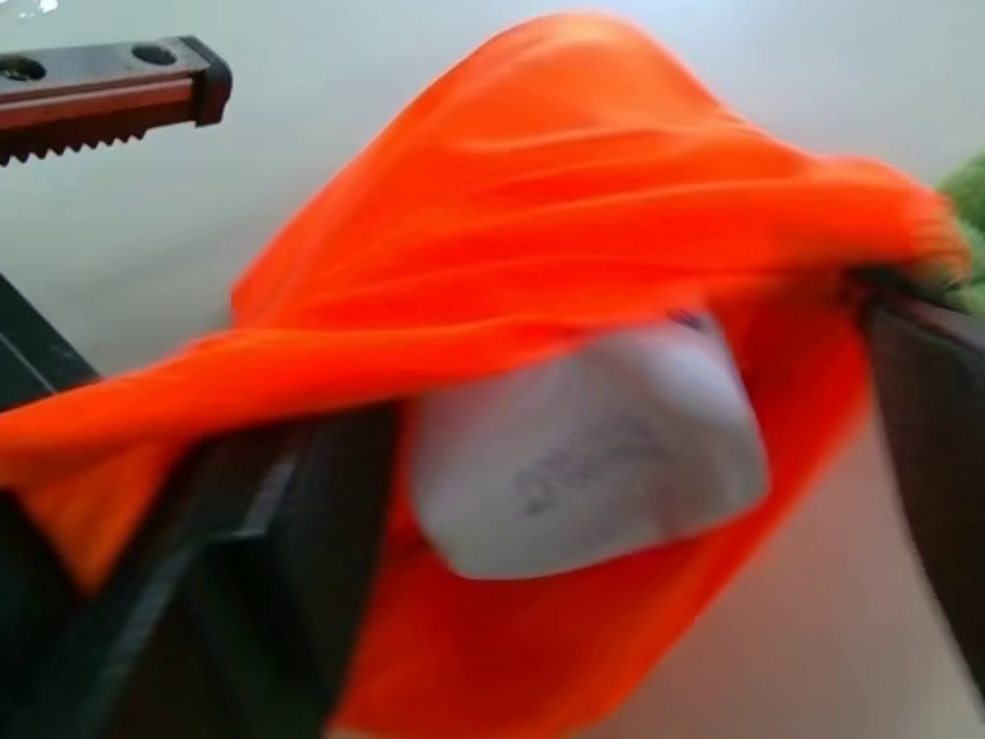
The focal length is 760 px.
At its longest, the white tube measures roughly 0.041 m.
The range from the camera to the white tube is 0.081 m.
